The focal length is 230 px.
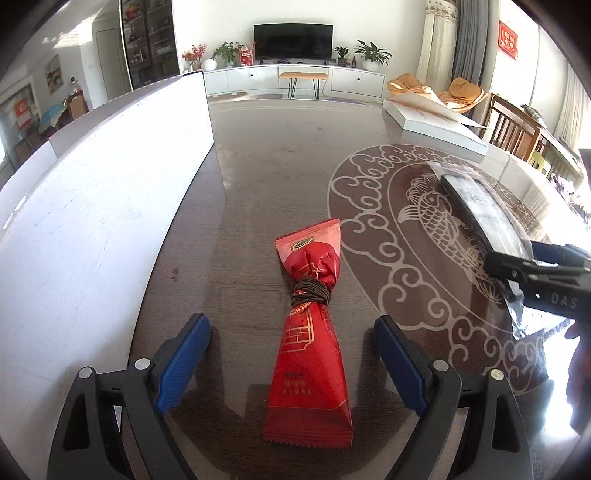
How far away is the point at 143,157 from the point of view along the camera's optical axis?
11.5cm

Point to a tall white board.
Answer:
(92, 222)

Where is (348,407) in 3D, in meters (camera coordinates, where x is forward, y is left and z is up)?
(0.070, -0.022, -0.057)

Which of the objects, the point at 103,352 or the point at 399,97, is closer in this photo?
the point at 103,352

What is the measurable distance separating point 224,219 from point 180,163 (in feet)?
0.231

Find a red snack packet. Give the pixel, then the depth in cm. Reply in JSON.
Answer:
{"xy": [309, 343], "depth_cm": 8.4}

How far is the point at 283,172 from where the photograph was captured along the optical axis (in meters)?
0.202

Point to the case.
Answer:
(484, 211)

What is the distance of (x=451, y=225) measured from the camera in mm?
164

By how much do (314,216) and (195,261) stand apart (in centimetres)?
9.0

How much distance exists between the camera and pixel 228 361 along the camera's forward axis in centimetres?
10.4

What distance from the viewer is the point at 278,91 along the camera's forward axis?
2.118 metres

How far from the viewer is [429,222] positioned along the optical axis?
0.540 feet

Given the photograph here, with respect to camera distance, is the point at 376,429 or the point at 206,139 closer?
the point at 376,429

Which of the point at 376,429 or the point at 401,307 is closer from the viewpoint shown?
the point at 376,429

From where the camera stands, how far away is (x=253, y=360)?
4.12 inches

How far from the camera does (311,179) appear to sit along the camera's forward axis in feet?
0.639

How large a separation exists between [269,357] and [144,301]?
8.6 centimetres

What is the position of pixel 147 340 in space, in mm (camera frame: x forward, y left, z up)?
(107, 82, -49)

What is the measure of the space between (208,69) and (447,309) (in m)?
3.094
